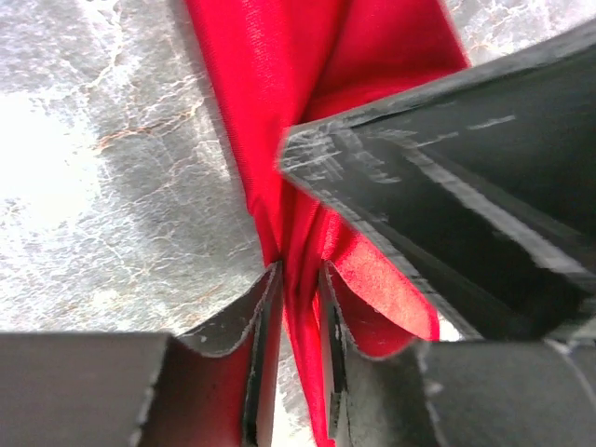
Which object has the greater depth, the surface at (279, 384) or the surface at (14, 272)? Answer: The surface at (279, 384).
Range to the surface at (415, 240) in millimeters? Answer: 87 millimeters.
Work out which of the surface at (196, 26) and the surface at (190, 304) is closer to the camera. Answer: The surface at (196, 26).
Depth of the surface at (320, 31) from the viewer in millimeters? Answer: 121 millimeters.
What is the distance between the camera and the surface at (248, 141) in millimeters? Answer: 125 millimeters.
